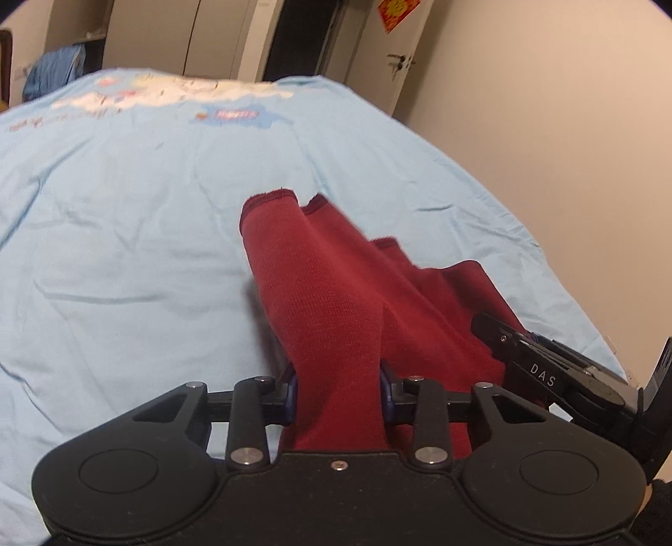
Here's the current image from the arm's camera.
Find the distance between the light blue printed bedspread at (126, 235) and the camera. (in m) No need to be exact. Leave out the unit. Answer: 0.27
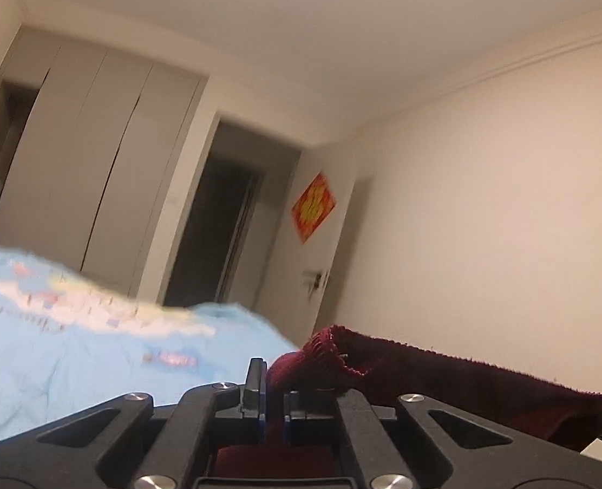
Find the distance between pixel (333, 48) and the camera. (in m) No need to be exact. Leave out the unit. Answer: 2.86
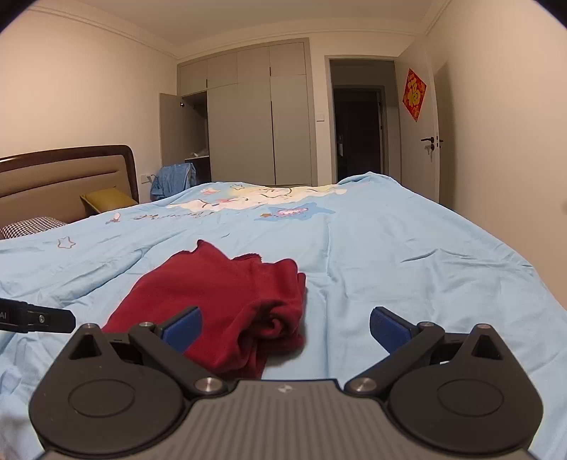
Find the distance between the grey wardrobe at (255, 116) and the camera. (in m) No need to be exact. Leave out the unit. Answer: 2.89
